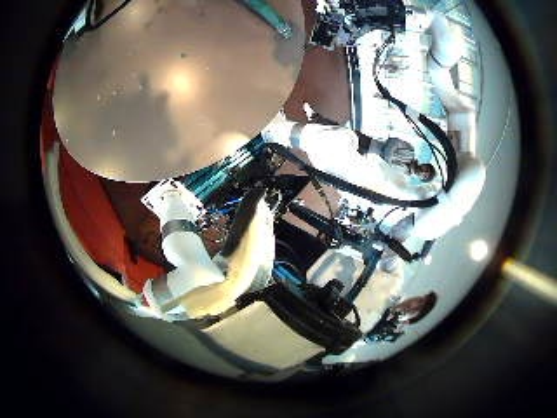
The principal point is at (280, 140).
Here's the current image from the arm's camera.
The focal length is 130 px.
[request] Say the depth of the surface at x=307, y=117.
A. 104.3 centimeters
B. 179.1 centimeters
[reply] B. 179.1 centimeters
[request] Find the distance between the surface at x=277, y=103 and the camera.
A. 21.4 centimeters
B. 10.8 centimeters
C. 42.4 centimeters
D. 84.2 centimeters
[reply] C. 42.4 centimeters
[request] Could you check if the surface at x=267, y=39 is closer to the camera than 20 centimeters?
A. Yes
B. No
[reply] B. No
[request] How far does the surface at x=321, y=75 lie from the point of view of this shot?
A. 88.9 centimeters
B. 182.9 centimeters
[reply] B. 182.9 centimeters
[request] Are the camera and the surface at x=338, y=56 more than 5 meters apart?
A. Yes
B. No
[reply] B. No
